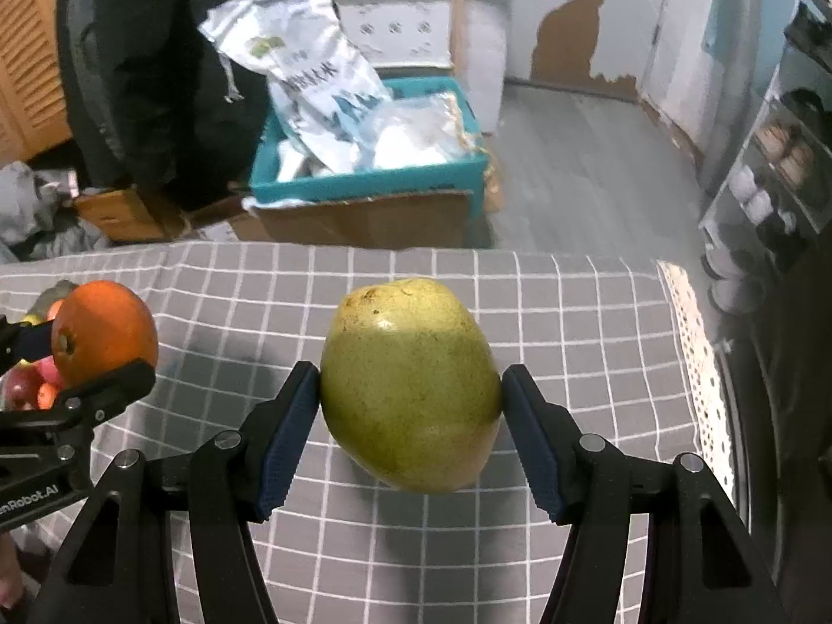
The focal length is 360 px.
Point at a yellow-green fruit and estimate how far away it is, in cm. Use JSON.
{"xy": [410, 383], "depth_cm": 9.6}
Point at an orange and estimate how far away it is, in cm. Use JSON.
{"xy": [102, 327], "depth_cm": 11.4}
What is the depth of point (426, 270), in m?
0.35
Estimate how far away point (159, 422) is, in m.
0.26
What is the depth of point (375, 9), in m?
0.53
